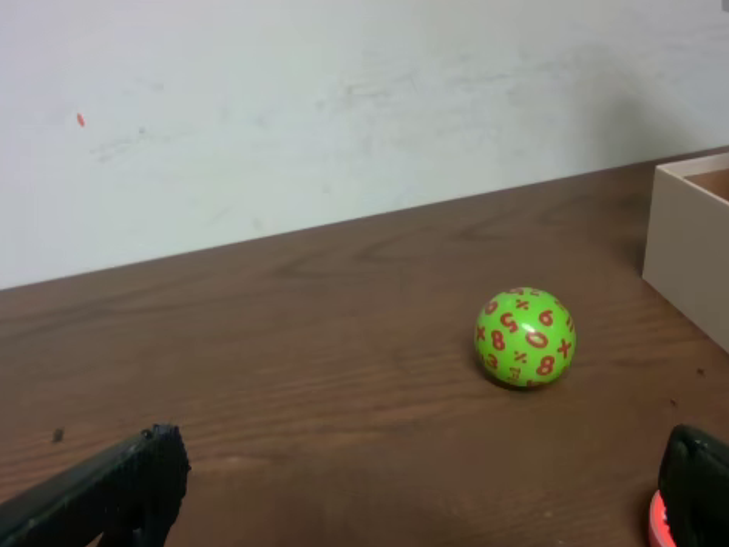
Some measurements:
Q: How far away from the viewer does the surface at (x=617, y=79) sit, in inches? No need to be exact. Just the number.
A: 22
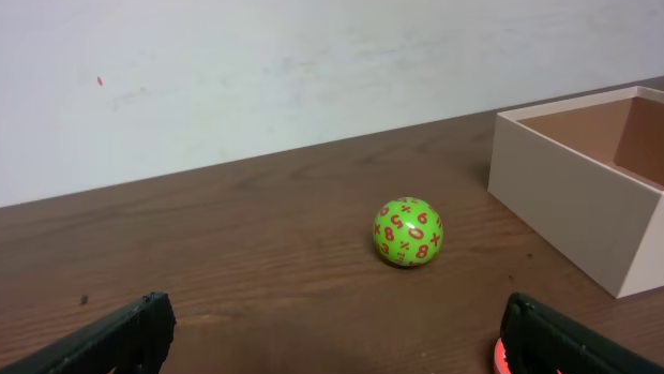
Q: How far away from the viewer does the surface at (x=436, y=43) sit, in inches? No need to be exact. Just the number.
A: 23
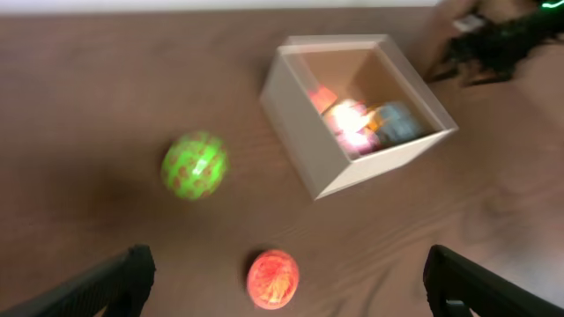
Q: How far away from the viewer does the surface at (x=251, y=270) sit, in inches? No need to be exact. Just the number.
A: 12
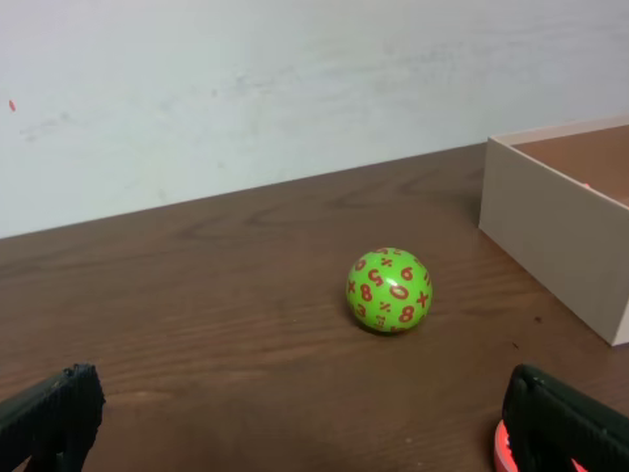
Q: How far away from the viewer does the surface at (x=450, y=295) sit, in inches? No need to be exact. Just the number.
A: 15
